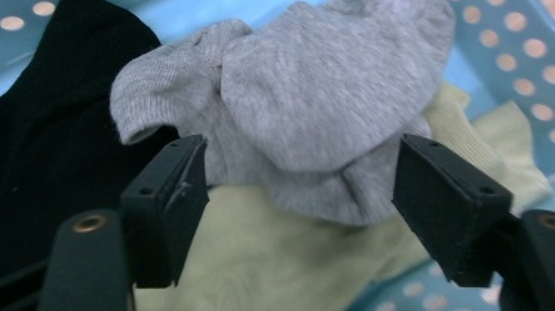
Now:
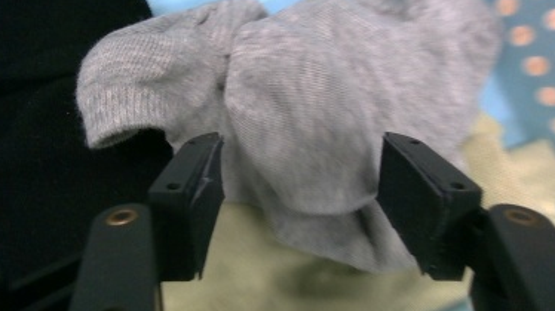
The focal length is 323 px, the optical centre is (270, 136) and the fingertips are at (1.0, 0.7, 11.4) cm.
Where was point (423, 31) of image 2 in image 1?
[378, 23]
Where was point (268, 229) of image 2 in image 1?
[272, 204]
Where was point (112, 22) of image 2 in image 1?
[130, 54]
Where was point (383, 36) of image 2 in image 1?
[345, 33]
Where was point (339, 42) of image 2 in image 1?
[309, 45]
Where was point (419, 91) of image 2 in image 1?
[380, 72]
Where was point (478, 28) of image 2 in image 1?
[428, 13]
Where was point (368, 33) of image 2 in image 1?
[332, 33]
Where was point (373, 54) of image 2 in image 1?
[338, 49]
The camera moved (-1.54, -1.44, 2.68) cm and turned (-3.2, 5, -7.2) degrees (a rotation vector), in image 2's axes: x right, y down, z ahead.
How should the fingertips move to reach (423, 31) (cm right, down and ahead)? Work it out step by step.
In image 1: (378, 23)
Lens distortion: small
Without the rotation = (378, 23) rotated by (3.2, -5, 7.2) degrees = (364, 18)
Disparity in x = 364 - 423 = -59 px
Pixels from centre = 364 - 270 = 94 px
Depth = (focal length × move right - pixels from centre × move ahead) / disparity = (323 × (-1.54) - 94 × 2.68) / (-59) = (-497.42 - 251.92) / (-59) = -749.34 / (-59) = 12.7 cm
Right of the camera = (x - centre x) × depth / focal length = (423 - 270) × 12.7 / 323 = 6.0 cm
Down from the camera = (y - centre y) × depth / focal length = (31 - 136) × 12.7 / 323 = -4.1 cm
Offset = (right, down, depth) - fingertips = (6.0, -4.1, 12.7) - (1.0, 0.7, 11.4) = (5.0, -4.8, 1.3) cm
Between the fingers? no
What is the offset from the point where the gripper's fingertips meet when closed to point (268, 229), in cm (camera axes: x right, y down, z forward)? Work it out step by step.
In image 1: (272, 204)
Lens distortion: small
Without the rotation = (272, 204) rotated by (3.2, -5, 7.2) degrees = (237, 184)
Disparity in y = 184 - 229 = -45 px
Pixels from centre = 184 - 136 = 48 px
Depth = (focal length × move down - pixels from centre × move ahead) / disparity = (323 × (-1.44) - 48 × 2.68) / (-45) = (-465.12 - 128.64) / (-45) = -593.76 / (-45) = 13.2 cm
Right of the camera = (x - centre x) × depth / focal length = (268 - 270) × 13.2 / 323 = -0.1 cm
Down from the camera = (y - centre y) × depth / focal length = (229 - 136) × 13.2 / 323 = 3.8 cm
Offset = (right, down, depth) - fingertips = (-0.1, 3.8, 13.2) - (1.0, 0.7, 11.4) = (-1.1, 3.1, 1.8) cm
Between the fingers? no
